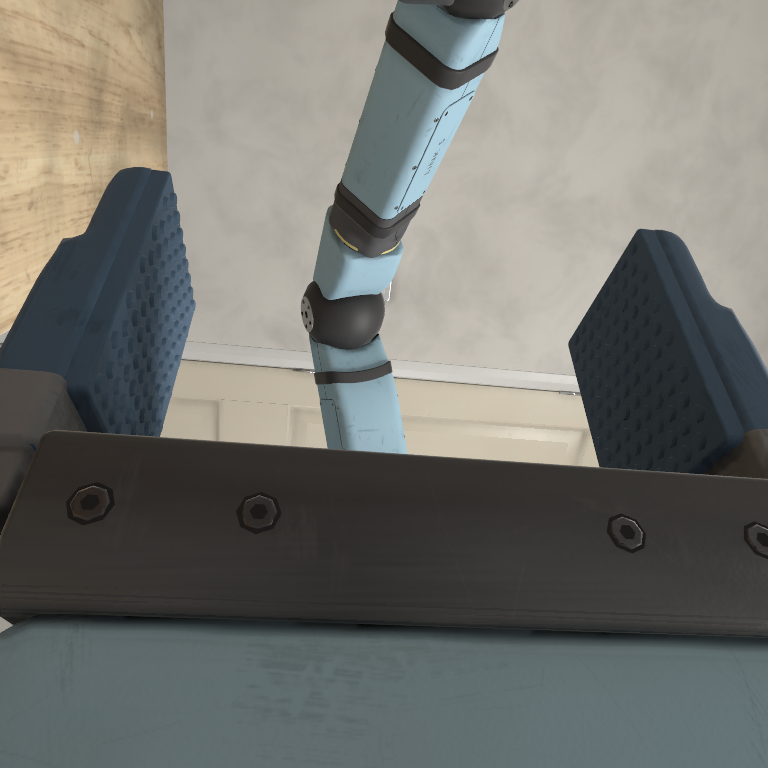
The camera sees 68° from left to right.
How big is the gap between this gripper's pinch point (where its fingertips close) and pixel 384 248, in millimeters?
461

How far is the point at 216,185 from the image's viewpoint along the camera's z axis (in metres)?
1.297

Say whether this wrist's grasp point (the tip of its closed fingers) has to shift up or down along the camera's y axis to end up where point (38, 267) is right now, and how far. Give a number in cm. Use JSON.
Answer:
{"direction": "up", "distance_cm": 5.6}

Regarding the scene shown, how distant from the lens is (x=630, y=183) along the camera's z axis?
135.8 cm

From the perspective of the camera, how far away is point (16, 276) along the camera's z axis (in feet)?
1.213

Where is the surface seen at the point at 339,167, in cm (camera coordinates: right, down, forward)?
(-10.2, -49.6, 129.9)

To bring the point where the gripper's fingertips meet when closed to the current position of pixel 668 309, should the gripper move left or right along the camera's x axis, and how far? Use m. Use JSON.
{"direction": "right", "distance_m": 0.050}

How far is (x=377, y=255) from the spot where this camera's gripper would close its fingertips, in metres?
0.464

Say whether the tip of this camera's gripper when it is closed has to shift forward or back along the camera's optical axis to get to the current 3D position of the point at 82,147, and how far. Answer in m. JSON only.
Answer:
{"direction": "forward", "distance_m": 0.320}

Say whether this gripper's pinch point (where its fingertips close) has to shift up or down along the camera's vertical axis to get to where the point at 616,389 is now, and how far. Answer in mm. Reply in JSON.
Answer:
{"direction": "down", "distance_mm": 27}

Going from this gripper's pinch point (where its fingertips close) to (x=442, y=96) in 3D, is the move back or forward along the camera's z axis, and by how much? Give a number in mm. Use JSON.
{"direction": "forward", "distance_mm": 287}

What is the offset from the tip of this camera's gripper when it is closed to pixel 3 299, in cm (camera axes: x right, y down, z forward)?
(-24.3, -2.7, 22.8)

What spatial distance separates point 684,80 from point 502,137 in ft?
1.386

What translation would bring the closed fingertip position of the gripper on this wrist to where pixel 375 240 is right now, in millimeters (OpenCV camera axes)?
(-12, -115, 427)

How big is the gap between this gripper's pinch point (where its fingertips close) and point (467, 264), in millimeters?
1325

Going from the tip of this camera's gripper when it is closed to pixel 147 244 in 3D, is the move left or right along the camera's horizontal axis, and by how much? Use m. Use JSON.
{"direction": "left", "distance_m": 0.045}

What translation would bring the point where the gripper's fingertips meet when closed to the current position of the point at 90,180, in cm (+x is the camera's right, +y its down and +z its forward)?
(-24.6, -14.2, 33.9)

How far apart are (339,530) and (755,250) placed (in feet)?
5.632

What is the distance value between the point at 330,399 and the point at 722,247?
4.094ft

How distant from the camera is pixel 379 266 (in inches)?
23.69
